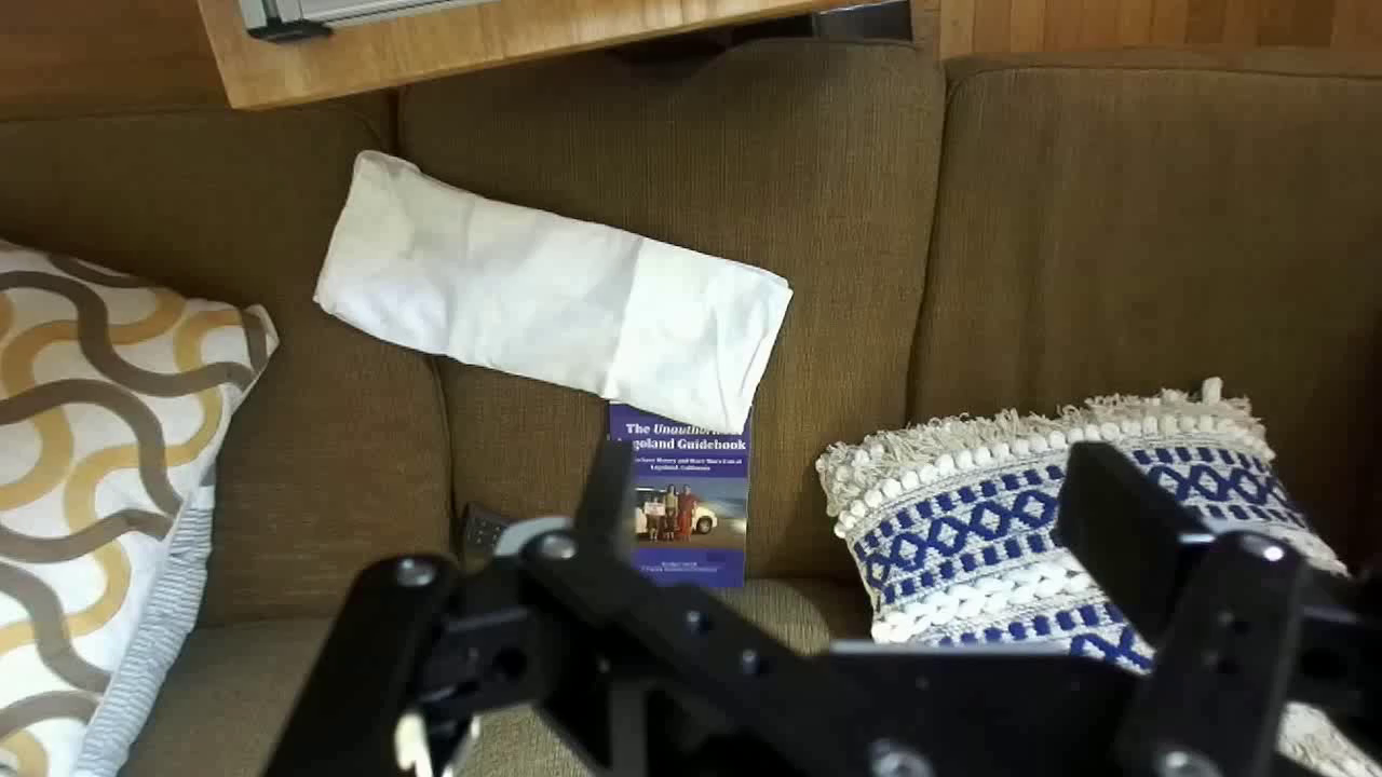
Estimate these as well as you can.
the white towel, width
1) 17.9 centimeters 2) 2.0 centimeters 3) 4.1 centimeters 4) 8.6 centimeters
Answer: 1
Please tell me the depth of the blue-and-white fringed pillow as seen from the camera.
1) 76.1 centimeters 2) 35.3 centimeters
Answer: 1
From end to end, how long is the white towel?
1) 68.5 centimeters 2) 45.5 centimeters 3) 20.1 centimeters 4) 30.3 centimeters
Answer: 2
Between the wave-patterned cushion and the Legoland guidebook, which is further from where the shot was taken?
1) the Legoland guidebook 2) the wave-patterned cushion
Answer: 1
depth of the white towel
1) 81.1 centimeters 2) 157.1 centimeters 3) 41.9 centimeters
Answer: 1
